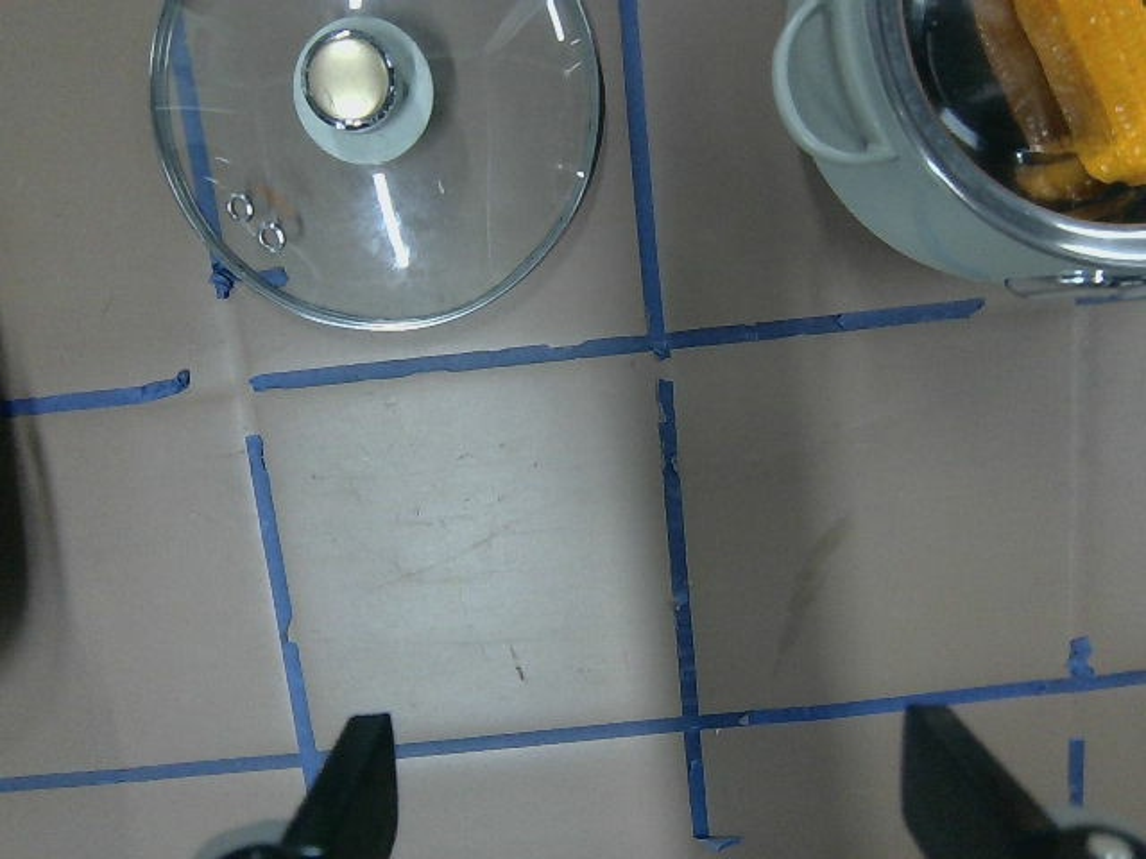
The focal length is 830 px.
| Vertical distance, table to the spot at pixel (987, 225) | 5.2 in |
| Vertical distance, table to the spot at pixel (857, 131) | 4.4 in |
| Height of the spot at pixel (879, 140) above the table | 4.8 in |
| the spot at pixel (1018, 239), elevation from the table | 5.2 in |
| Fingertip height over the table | 12.9 in |
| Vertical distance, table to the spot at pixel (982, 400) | 0.0 in |
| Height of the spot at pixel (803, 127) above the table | 4.8 in |
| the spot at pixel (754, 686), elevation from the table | 0.0 in |
